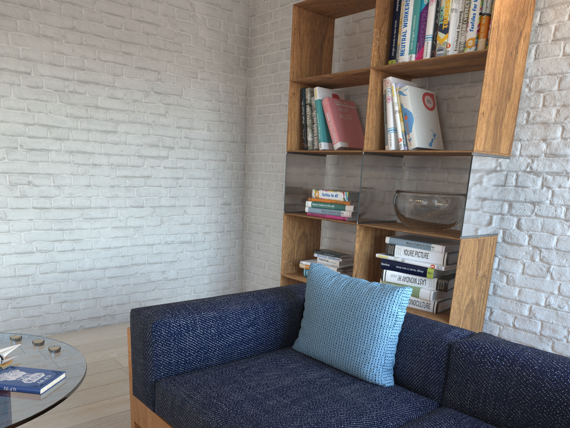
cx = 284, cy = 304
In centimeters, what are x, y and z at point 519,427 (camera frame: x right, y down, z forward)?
(78, 41, 161)

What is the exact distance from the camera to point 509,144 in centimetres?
241

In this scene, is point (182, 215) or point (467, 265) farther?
point (182, 215)

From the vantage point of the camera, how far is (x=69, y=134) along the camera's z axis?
3227 mm

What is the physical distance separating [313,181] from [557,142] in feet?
5.02

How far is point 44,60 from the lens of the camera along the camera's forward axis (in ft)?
9.97

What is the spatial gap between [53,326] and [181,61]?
2.15m

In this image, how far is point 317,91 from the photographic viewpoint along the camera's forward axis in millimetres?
3002

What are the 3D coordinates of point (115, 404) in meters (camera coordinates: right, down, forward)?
(-0.88, 0.52, 2.51)

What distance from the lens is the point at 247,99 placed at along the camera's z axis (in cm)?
405

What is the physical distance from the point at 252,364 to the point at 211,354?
0.18 m

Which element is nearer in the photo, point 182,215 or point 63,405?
point 63,405

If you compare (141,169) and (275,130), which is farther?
(275,130)

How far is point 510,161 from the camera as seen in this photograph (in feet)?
8.22

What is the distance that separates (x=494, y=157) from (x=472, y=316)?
2.65ft

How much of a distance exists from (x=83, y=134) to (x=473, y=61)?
8.08ft

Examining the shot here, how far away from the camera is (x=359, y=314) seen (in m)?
1.90

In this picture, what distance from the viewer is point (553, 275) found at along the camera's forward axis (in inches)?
95.4

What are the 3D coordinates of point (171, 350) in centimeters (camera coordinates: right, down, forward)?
(-45, 18, 192)

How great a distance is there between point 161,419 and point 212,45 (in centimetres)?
305

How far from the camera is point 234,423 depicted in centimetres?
160

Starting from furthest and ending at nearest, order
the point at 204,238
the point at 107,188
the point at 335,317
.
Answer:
1. the point at 204,238
2. the point at 107,188
3. the point at 335,317

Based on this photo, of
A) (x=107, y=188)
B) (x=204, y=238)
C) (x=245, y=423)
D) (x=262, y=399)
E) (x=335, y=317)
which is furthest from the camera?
(x=204, y=238)
